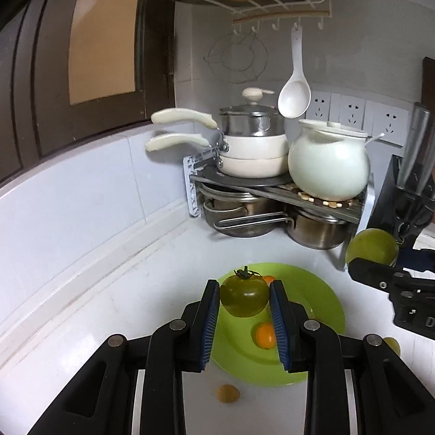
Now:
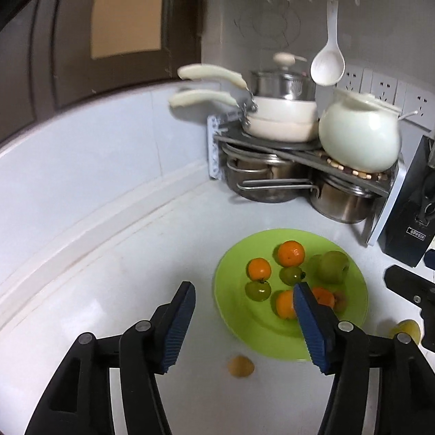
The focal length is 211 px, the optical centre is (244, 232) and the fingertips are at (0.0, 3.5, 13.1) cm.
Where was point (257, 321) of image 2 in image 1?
[239, 352]
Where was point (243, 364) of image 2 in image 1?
[229, 391]
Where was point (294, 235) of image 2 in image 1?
[273, 268]
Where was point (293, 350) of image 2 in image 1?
[274, 376]
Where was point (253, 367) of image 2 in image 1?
[238, 393]
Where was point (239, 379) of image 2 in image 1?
[227, 405]
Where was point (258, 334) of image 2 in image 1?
[241, 364]
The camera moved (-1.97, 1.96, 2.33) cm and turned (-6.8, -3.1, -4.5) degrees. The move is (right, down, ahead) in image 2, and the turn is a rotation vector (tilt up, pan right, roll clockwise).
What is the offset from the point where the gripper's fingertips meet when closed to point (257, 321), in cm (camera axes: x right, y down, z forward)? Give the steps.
Same point in image 1: (239, 352)
Lens distortion: too large to triangulate
Depth: about 24.5 cm
Right of the camera: about 1.6 cm
Down from the camera: about 11.1 cm
Offset = (right, down, depth) - fingertips = (1.6, 11.1, 24.5) - (0.0, 3.5, 13.1) = (1.6, 7.6, 11.4) cm
Would closing now pinch that exact spot? no
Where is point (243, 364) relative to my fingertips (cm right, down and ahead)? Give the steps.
Same point in image 1: (229, 391)
Lens distortion: too large to triangulate
Depth: about 19.2 cm
Right of the camera: about -0.1 cm
Down from the camera: about 14.0 cm
Offset = (right, down, depth) - fingertips = (-0.1, 14.0, 19.2) - (0.0, 3.5, 13.1) = (-0.1, 10.5, 6.1) cm
Would closing now pinch that exact spot? no
